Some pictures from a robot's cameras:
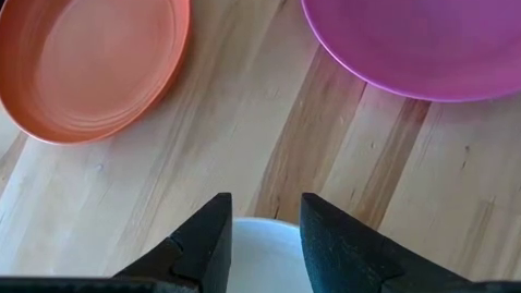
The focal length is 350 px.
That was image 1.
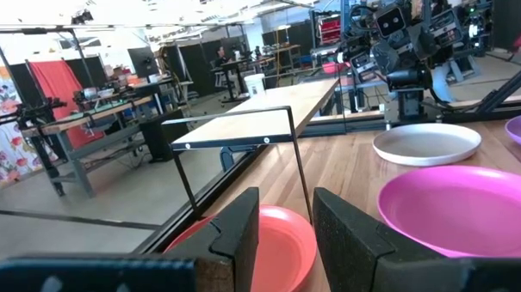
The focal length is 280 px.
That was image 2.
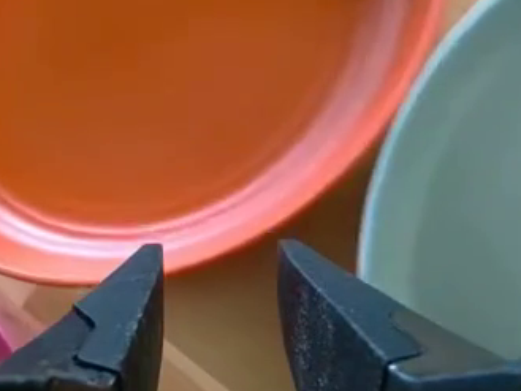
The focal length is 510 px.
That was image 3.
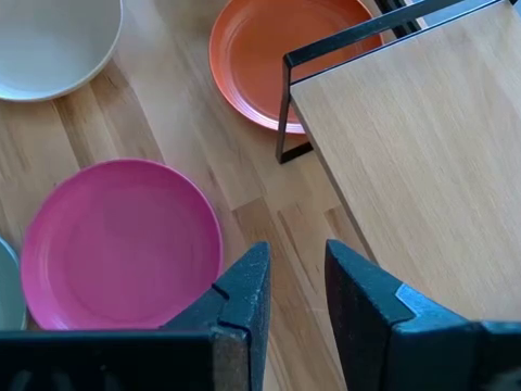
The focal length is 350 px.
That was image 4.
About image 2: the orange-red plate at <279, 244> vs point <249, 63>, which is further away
point <249, 63>
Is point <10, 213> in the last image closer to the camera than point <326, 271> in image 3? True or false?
false
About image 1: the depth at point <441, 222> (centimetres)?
23
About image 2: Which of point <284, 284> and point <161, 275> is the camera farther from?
point <284, 284>
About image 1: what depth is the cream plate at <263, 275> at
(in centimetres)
25
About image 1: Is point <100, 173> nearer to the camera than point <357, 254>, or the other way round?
point <357, 254>
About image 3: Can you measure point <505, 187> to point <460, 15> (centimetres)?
22
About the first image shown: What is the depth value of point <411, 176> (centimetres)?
24
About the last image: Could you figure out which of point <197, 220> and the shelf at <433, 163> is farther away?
point <197, 220>
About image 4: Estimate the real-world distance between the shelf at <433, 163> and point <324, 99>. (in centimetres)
9
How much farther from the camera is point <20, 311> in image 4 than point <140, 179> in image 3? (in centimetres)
18
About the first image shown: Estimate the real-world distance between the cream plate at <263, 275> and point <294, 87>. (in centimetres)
14
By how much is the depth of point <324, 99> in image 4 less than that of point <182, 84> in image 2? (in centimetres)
449
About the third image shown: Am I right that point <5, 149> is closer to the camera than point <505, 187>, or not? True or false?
false
